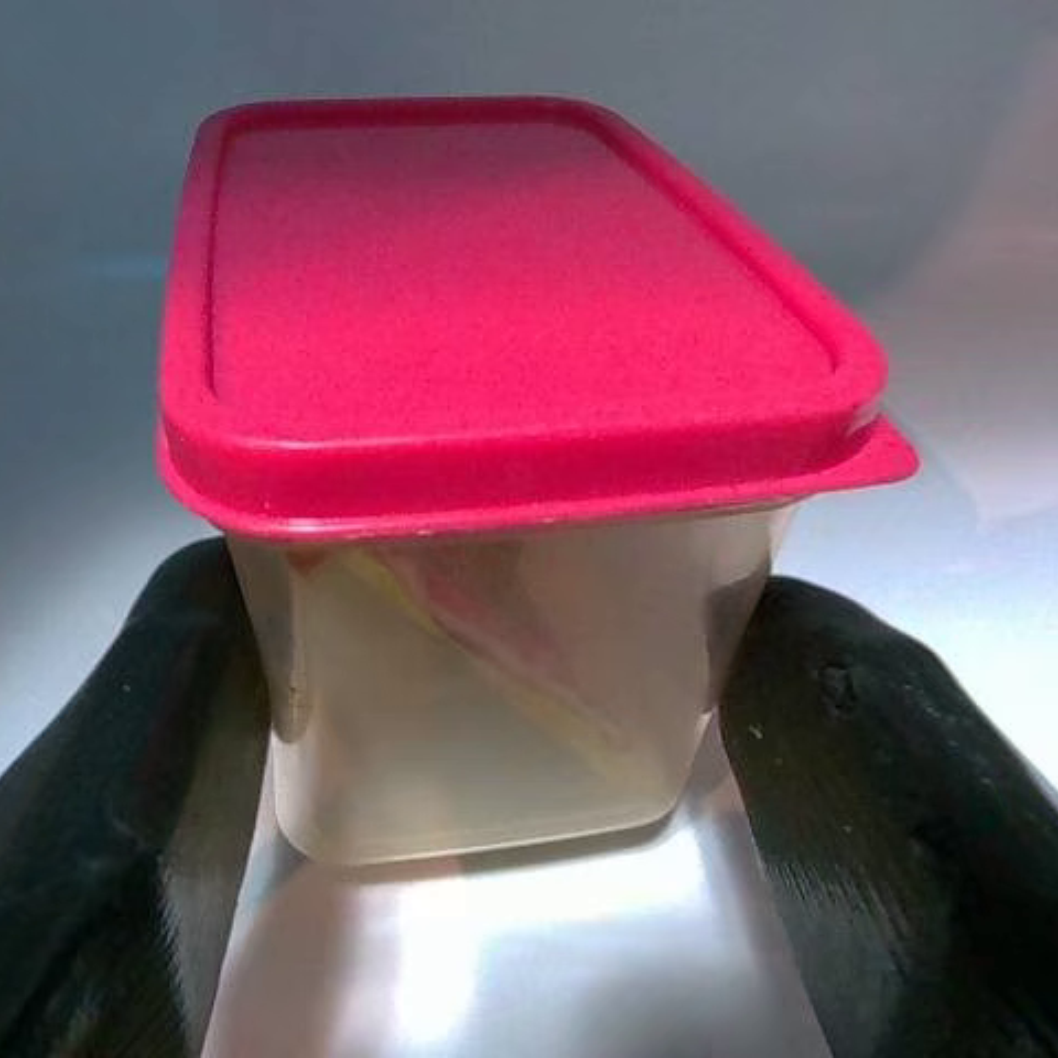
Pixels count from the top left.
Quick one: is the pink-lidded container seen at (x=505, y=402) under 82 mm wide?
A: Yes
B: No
A
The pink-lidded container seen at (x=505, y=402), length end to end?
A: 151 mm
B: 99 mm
B
